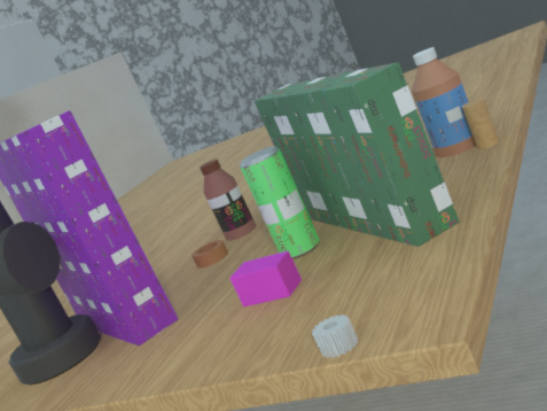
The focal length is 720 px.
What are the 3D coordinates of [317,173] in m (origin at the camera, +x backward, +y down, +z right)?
(-0.906, -0.040, 0.055)

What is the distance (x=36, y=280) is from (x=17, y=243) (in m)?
0.048

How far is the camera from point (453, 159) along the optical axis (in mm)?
994

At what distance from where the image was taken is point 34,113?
1.826m

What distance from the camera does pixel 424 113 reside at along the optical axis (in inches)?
39.69

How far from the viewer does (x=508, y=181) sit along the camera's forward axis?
83.8cm

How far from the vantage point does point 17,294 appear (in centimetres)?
84.3

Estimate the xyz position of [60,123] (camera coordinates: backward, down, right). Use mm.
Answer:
(-787, -90, -233)

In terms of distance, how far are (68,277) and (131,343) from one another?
142mm

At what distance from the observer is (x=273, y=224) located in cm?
87.2

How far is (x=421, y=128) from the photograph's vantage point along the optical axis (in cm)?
74.0

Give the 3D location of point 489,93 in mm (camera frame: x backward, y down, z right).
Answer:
(-1270, -196, 378)

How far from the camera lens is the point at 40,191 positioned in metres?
0.824

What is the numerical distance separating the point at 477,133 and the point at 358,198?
0.806ft

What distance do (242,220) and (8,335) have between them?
1.370 feet

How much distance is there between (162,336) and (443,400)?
0.969m

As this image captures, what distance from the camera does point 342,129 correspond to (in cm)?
77.8
